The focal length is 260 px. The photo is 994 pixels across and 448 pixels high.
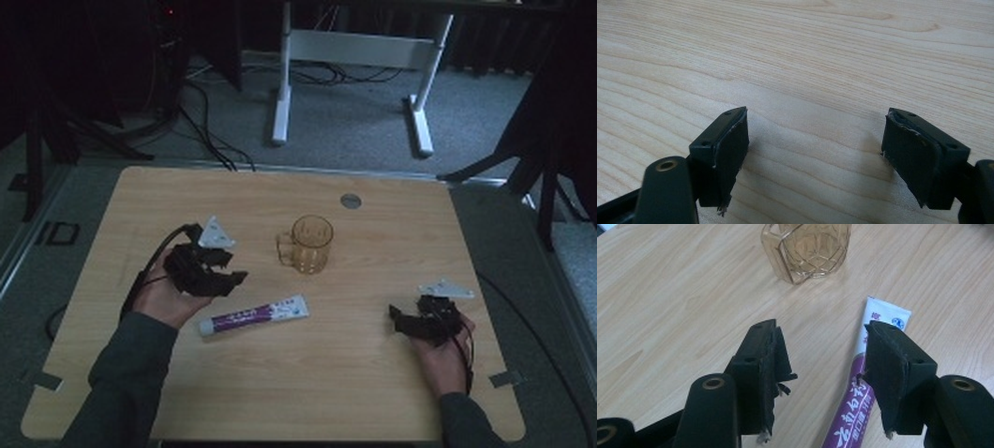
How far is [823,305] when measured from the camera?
275 mm

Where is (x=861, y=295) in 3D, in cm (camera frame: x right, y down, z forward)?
(7.2, -4.5, 27.5)

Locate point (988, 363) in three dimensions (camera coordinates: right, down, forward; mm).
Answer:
(179, 25, 232)

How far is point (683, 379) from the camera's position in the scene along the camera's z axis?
0.838 ft

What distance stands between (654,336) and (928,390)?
0.924 ft

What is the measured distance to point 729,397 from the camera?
66mm

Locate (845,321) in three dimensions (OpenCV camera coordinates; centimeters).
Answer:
(5.2, -1.5, 26.4)

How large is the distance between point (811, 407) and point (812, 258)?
145mm

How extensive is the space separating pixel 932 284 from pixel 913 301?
0.105ft

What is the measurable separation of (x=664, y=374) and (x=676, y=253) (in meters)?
0.160

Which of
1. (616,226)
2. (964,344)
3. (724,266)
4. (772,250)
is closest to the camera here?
(772,250)

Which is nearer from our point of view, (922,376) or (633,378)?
(922,376)

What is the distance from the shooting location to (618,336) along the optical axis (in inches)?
11.18

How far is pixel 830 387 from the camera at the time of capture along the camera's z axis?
0.781ft

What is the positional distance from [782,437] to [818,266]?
6.78 inches

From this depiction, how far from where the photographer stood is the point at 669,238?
337 mm

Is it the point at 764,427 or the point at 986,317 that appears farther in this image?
the point at 986,317

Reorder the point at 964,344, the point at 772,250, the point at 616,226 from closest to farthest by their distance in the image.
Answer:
the point at 772,250 → the point at 964,344 → the point at 616,226

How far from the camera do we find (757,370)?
0.075 metres

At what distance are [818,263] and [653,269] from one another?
0.208 m

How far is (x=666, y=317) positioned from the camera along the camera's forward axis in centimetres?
28.8

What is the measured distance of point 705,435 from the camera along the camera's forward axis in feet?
0.179

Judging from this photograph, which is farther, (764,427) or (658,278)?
(658,278)
